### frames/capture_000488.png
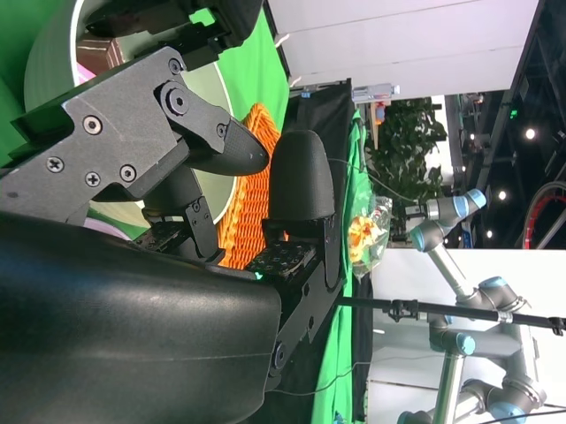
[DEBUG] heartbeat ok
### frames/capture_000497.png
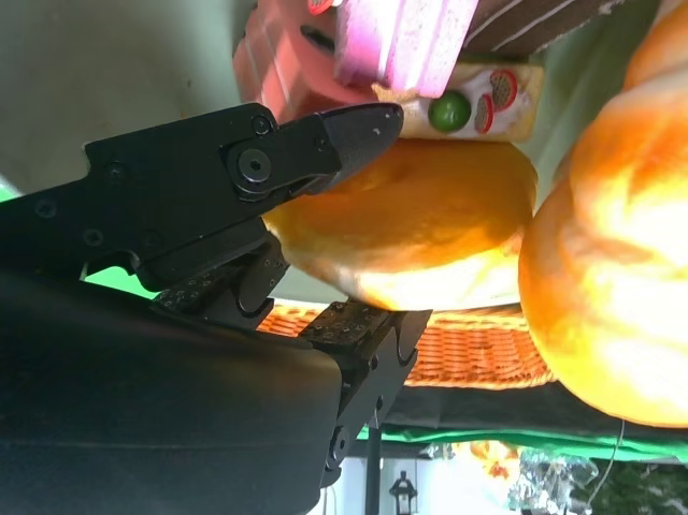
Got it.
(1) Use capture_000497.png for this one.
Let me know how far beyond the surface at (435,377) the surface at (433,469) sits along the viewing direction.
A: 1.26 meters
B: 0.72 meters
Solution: A
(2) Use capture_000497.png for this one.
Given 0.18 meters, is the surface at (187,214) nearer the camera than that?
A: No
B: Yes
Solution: B
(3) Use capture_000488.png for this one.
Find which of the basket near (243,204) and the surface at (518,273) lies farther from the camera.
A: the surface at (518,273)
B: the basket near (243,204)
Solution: A
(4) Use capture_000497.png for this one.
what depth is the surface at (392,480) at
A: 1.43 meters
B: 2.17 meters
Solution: A
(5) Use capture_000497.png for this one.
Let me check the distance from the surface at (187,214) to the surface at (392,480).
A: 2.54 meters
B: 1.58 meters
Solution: B
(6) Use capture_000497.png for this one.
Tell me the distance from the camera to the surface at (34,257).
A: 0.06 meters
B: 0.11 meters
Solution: A
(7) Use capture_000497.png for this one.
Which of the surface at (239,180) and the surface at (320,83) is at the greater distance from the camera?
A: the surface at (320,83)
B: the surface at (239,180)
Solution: A
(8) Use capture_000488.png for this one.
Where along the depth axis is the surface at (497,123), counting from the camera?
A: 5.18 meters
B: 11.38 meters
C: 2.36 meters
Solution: A
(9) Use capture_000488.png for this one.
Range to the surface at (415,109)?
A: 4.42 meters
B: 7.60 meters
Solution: A
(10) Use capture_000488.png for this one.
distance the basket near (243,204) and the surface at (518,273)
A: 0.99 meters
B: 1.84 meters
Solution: B
